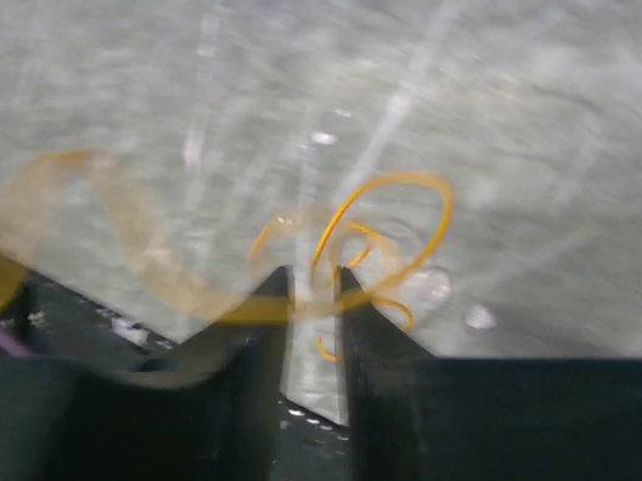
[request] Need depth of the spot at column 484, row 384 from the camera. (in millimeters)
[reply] About 33 mm
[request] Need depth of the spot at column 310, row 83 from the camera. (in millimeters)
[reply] About 225 mm
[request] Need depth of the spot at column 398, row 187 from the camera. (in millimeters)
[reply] About 206 mm
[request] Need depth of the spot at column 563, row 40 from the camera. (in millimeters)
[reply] About 167 mm
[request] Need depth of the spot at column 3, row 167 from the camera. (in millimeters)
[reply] About 390 mm
